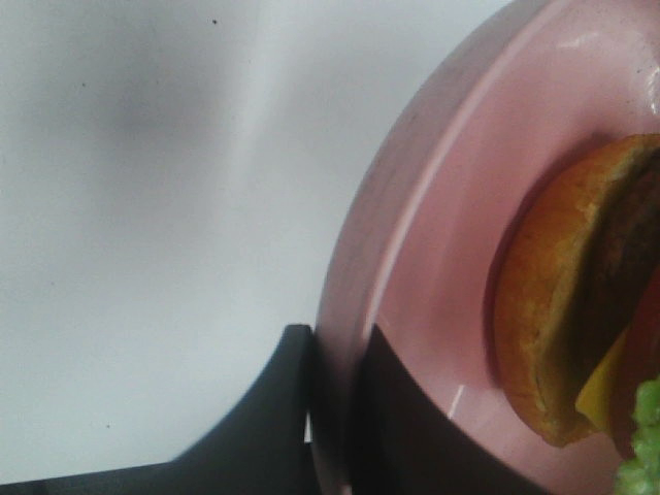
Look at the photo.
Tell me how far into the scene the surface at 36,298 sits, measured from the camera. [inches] 8.4 inches
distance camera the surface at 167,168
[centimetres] 23.5 centimetres
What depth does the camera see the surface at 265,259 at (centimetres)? 27.3 centimetres
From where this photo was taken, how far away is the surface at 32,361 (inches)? 8.5 inches
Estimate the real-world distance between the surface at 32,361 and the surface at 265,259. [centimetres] 11.3 centimetres
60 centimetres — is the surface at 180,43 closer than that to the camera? yes
